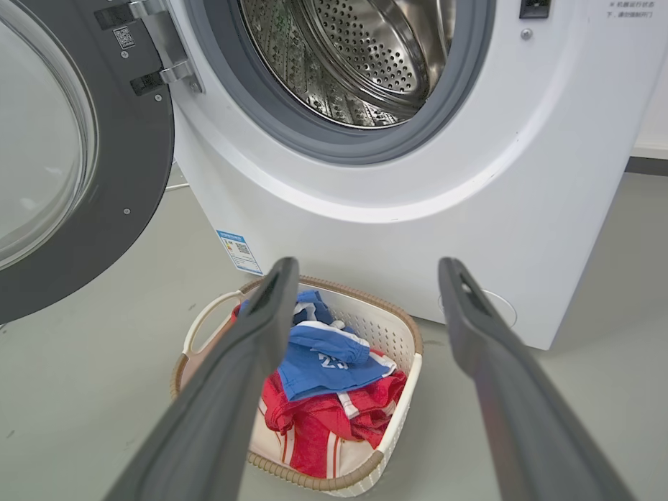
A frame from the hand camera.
In camera coordinates, the point at (328, 440) has a depth of 45.5 centimetres.
In camera coordinates, the metal hinge @ (167, 42) has a depth of 44.3 centimetres.
In camera coordinates, the point at (47, 134) has a depth of 39.9 centimetres.
In camera coordinates, the point at (524, 147) has a depth of 32.5 centimetres.
In camera coordinates, the point at (367, 49) has a depth of 71.4 centimetres.
